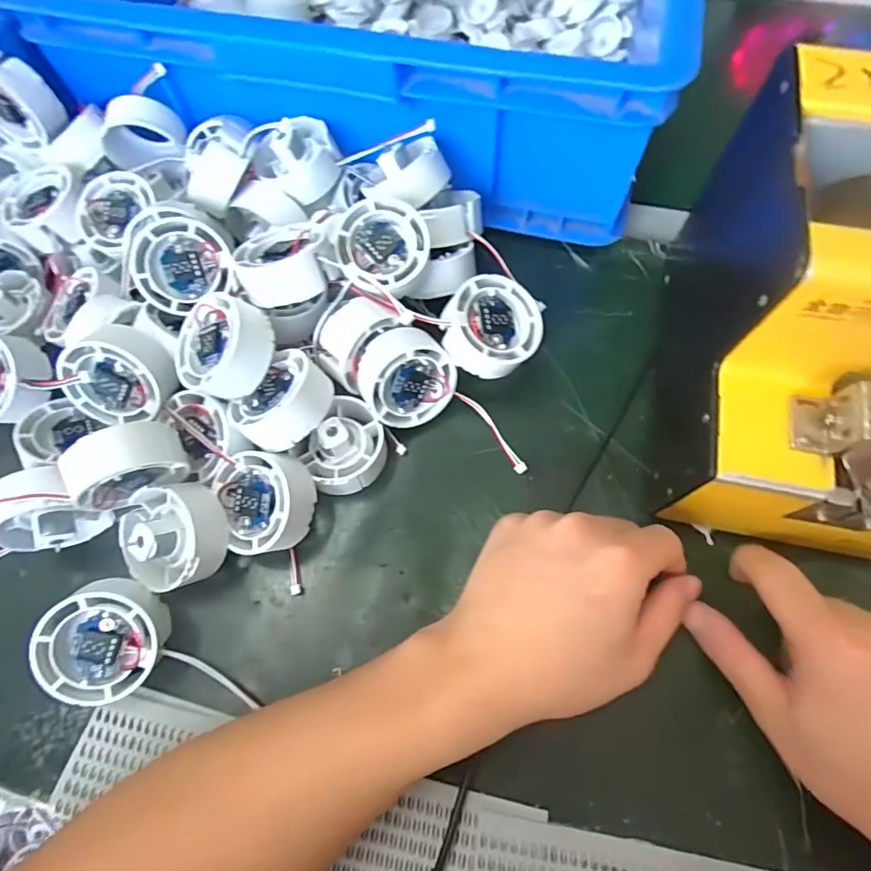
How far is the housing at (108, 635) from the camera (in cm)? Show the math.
Edges: (30, 638), (168, 637)
Actual size ≈ 6.8 cm
Size in pixels = sqrt((168 - 30)^2 + (638 - 637)^2) = 138 px
Focal length ≈ 520 px
Distance from the camera = focal length * actual size / size in pixels = 520 * 6.8 / 138 = 25.6 cm
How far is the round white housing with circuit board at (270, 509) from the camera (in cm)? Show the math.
Edges: (211, 488), (316, 488)
Actual size ≈ 5.7 cm
Size in pixels = 316 - 211 = 105 px
Distance from the camera = focal length * actual size / size in pixels = 520 * 5.7 / 105 = 28.2 cm
